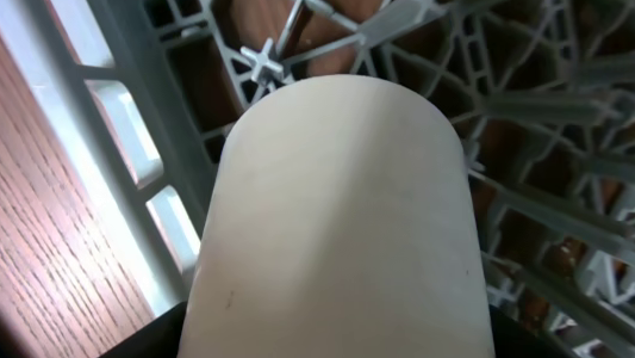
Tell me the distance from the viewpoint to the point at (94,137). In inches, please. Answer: Looks like 4.3 in.
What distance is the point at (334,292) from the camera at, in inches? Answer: Maybe 2.5 in.
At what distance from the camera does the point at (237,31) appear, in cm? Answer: 19.2 cm.
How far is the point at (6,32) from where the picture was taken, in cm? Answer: About 10.1 cm.
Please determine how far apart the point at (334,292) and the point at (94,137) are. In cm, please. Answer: Close to 8.5 cm.
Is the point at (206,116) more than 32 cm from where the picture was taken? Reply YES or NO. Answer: NO
